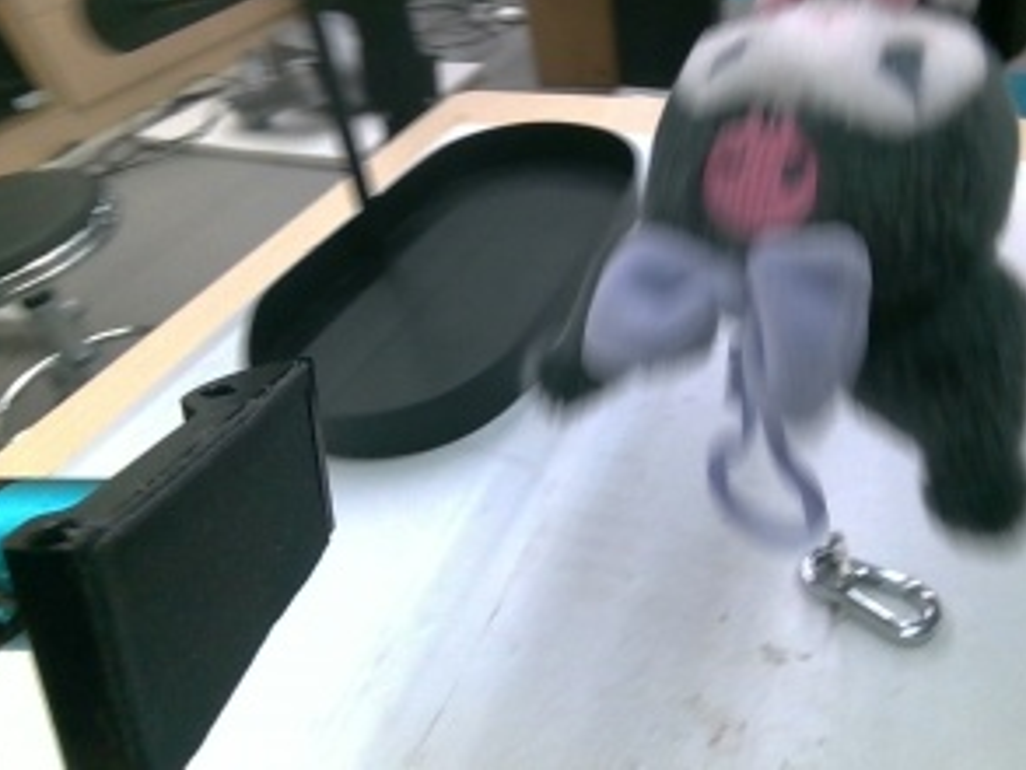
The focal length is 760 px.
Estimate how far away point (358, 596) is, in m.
0.291
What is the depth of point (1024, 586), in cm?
26.8
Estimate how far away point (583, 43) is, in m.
2.248
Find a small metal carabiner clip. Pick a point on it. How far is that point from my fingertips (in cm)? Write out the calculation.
Where the fingertips would meet: pixel (677, 400), depth ~ 11.4 cm
Small metal carabiner clip: pixel (842, 579), depth ~ 27.0 cm
Forward = object depth - fingertip depth = 27.0 - 11.4 = 15.6 cm
Right of the fingertips ~ 7.2 cm
Down from the fingertips ~ 7.4 cm
Total distance = sqrt(forward**2 + right**2 + down**2) = sqrt(15.6**2 + 7.2**2 + 7.4**2) = 18.7 cm
